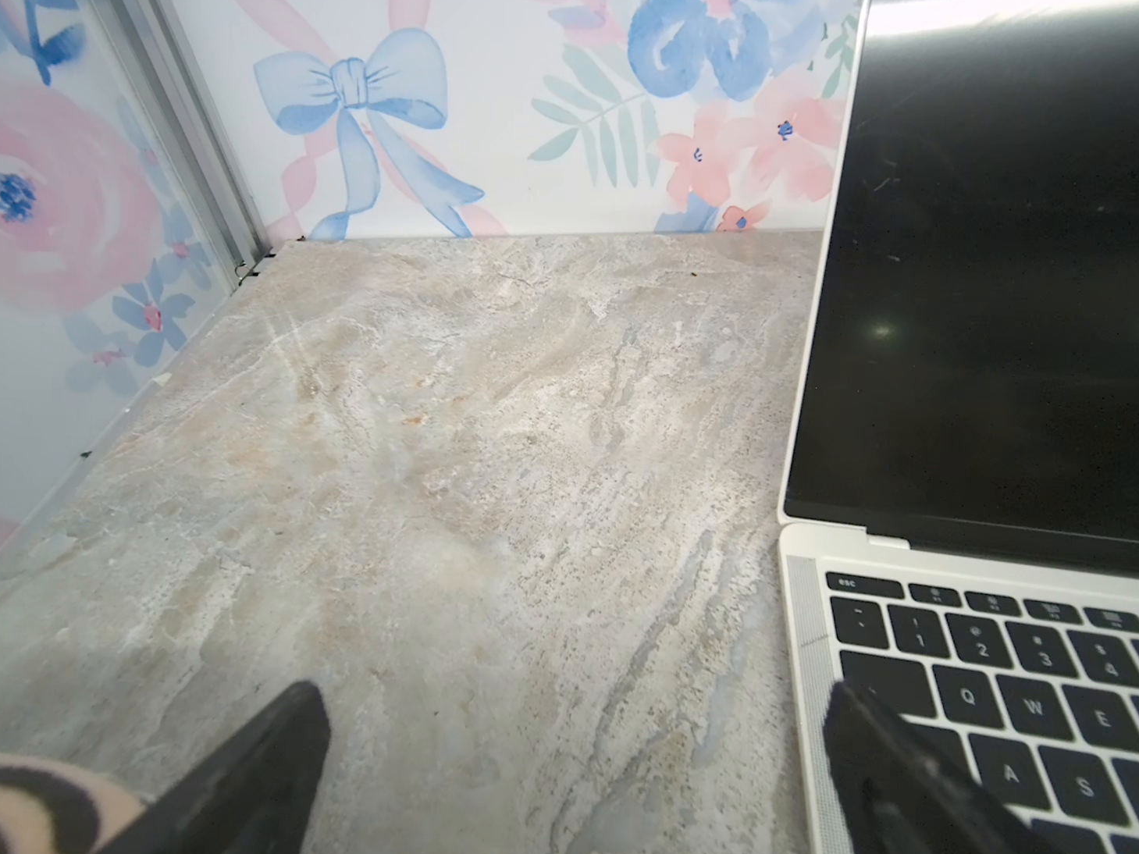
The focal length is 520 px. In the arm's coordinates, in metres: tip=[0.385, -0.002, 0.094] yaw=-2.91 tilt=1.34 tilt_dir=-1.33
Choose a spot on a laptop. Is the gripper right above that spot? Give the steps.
Laptop: pixel (1061, 510)
Going straight down, the gripper lands at: (593, 833)
Offset right in the picture: about 0.173 m
Offset up in the picture: about 0.080 m
Picture right, in the arm's axes = (cos(yaw), sin(yaw)) = (cos(-2.91), sin(-2.91)) = (-0.973, -0.230)
Picture up, in the arm's axes = (-sin(yaw), cos(yaw)) = (0.230, -0.973)
Move = offset right * picture right + offset up * picture up = 0.173 * (-0.973, -0.230) + 0.080 * (0.230, -0.973) = (-0.150, -0.118) m
Goal = tip + move = (0.385, -0.002) + (-0.150, -0.118) = (0.235, -0.120) m
Length of the move = sqrt((-0.150)^2 + (-0.118)^2) = 0.191 m
Lined up (within 0.02 m)? 0.191 >= 0.02, so no
